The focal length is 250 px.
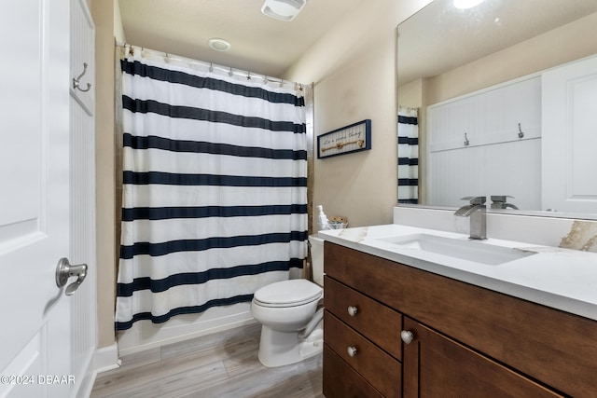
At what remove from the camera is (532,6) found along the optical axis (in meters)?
1.00

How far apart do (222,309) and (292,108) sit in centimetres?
178

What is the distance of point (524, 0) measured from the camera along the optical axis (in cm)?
103

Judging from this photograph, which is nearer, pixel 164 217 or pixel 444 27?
pixel 444 27

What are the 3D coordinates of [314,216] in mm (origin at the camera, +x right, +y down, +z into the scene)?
(152, 165, 2348)

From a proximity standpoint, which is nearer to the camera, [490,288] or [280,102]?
[490,288]

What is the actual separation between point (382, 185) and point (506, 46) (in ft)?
2.80

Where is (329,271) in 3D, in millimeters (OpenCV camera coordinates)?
(146, 340, 1178)

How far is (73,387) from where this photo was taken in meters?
1.12

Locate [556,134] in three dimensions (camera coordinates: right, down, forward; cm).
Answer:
(95, -24, 93)

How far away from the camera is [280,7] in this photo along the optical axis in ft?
5.69

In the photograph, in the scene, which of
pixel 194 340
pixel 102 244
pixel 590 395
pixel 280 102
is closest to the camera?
pixel 590 395

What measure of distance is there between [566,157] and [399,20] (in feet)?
3.75

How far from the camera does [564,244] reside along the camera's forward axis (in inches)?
34.7

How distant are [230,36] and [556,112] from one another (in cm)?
219

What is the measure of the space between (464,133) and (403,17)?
81 centimetres

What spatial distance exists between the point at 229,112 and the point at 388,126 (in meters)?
1.19

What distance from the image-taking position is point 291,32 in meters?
2.08

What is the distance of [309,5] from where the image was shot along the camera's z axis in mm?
1790

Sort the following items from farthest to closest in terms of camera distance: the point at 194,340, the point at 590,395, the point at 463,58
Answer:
the point at 194,340, the point at 463,58, the point at 590,395

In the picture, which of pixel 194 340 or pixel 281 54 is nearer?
pixel 194 340

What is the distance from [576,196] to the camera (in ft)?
2.94

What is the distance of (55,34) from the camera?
1.96 ft
